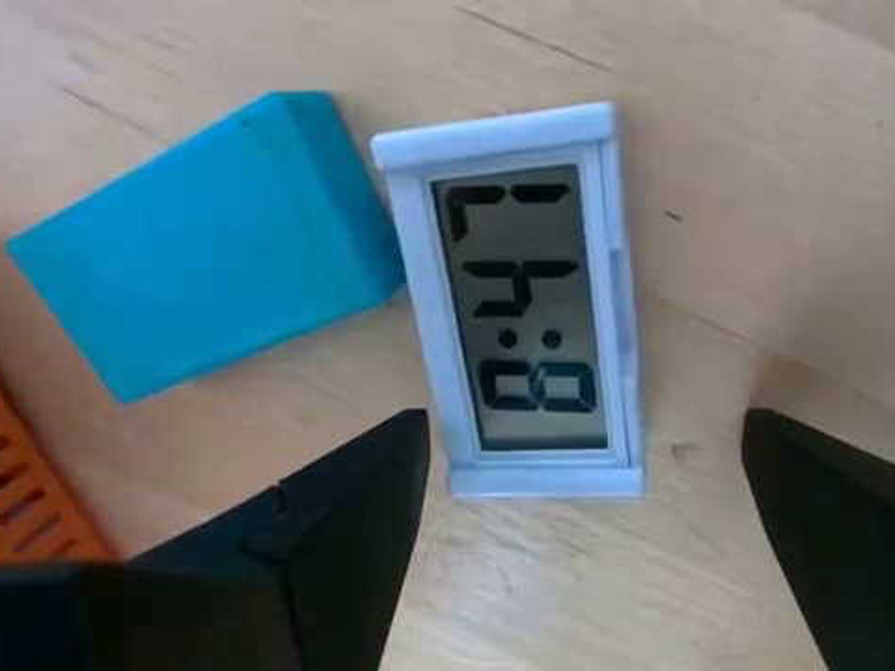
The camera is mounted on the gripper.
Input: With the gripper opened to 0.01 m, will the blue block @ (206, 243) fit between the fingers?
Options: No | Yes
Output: No
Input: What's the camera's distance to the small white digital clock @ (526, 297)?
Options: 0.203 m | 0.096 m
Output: 0.096 m
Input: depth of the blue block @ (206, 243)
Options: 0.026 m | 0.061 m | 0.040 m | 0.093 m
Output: 0.093 m
